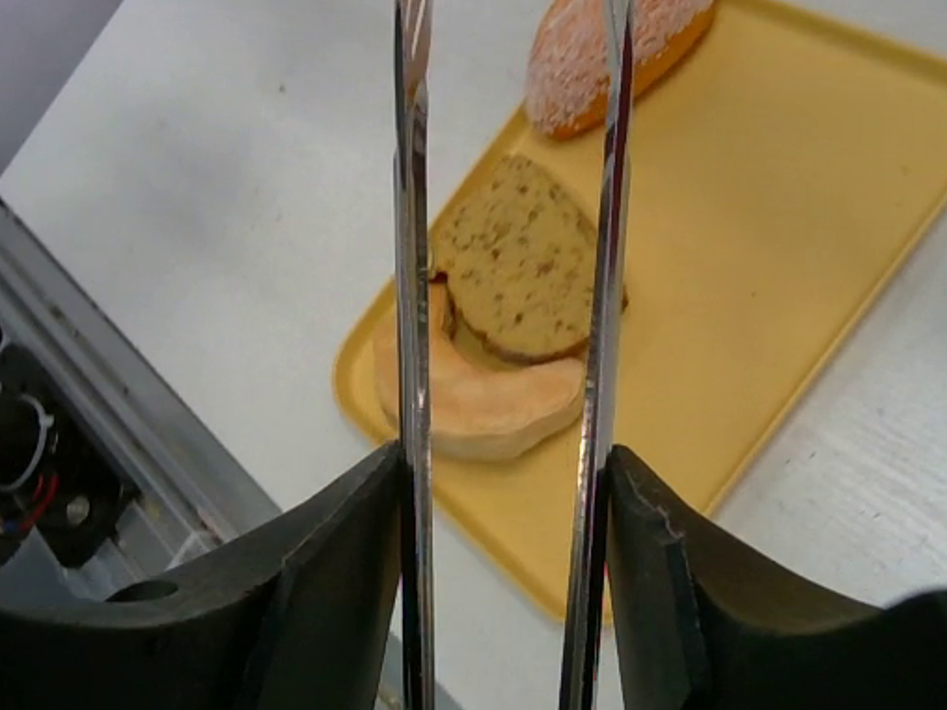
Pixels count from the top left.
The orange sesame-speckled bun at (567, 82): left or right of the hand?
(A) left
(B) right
B
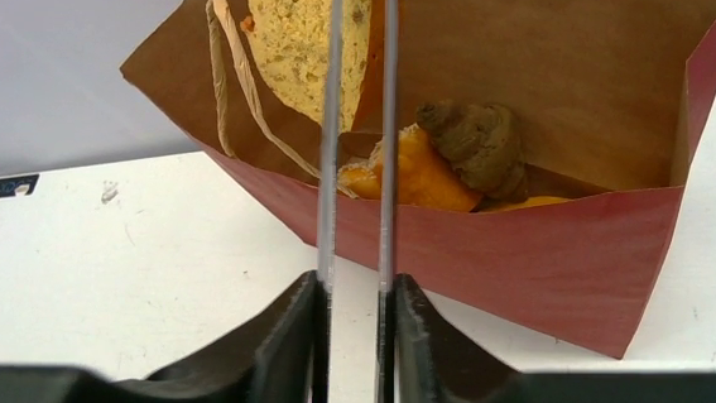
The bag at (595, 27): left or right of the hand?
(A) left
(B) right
B
